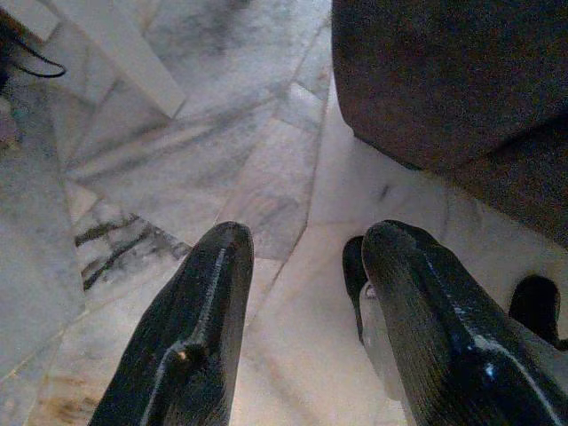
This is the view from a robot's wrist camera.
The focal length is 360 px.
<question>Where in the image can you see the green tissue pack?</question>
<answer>not found</answer>
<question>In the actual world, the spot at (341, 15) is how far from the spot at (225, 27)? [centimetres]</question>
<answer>44.0</answer>
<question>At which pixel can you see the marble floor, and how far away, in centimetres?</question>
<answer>(223, 177), 65.4 centimetres</answer>
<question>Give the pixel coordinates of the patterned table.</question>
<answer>patterned table not visible</answer>
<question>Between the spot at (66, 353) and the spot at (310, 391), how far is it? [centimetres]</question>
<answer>44.2</answer>
